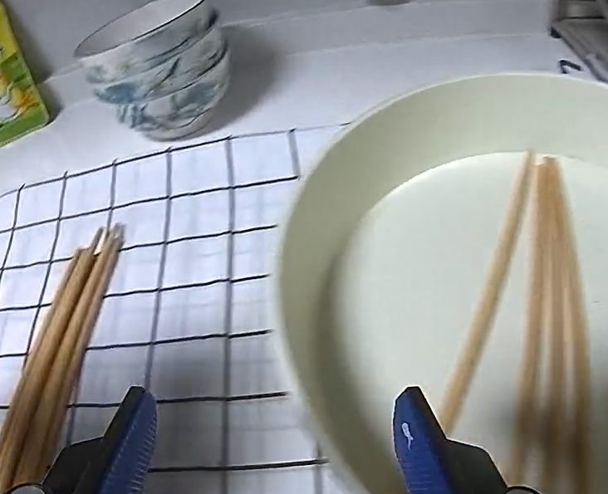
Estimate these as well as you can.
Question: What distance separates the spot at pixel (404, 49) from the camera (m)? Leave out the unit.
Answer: 0.468

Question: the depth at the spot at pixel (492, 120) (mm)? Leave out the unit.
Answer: 302

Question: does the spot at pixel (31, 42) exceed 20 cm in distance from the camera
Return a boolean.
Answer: true

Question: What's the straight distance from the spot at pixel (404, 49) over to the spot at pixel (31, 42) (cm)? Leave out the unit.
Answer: 38.1

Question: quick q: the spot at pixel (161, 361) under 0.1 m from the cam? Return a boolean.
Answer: false

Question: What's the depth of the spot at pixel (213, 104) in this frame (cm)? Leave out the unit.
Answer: 40.3

